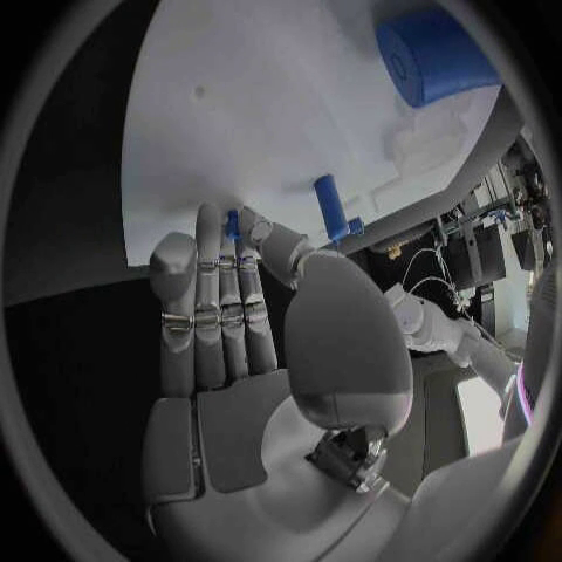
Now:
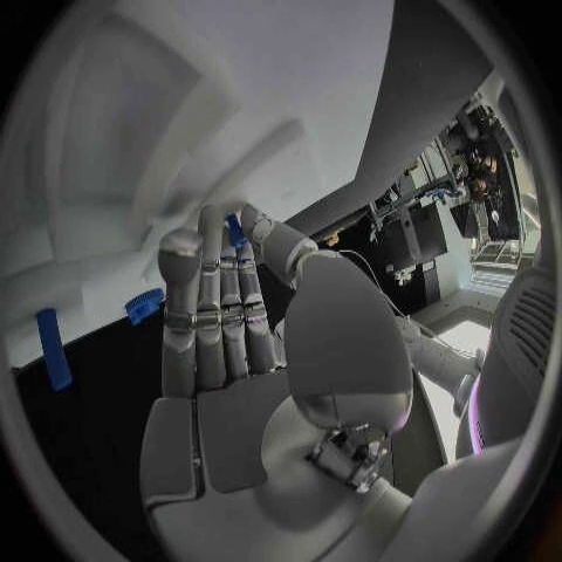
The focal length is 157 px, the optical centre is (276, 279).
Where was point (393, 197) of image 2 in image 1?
[459, 214]
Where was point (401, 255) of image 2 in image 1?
[463, 275]
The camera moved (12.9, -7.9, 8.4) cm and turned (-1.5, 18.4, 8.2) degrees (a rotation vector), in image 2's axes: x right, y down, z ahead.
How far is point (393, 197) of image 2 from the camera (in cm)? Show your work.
Match in image 1: (459, 214)
Lens distortion: too large to triangulate
Estimated depth ≈ 119.1 cm
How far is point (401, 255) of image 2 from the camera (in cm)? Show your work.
Match in image 1: (463, 275)
Lens distortion: too large to triangulate
Estimated depth ≈ 89.4 cm
